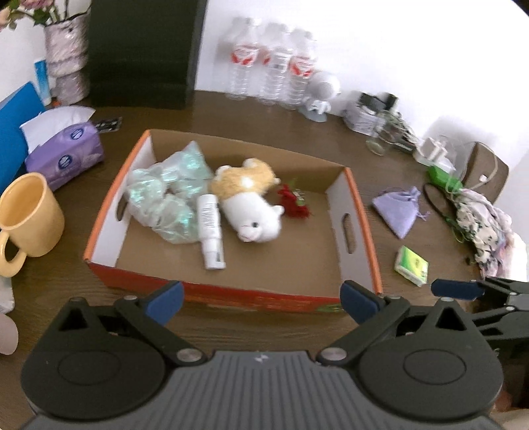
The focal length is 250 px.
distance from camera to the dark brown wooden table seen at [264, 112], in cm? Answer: 57.9cm
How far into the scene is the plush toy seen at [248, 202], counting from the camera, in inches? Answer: 12.6in
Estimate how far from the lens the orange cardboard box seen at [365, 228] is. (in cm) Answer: 31.6cm
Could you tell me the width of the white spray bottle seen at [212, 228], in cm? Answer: 2.9cm
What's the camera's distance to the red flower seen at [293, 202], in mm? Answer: 358mm
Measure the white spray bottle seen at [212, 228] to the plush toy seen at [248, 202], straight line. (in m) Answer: 0.058m
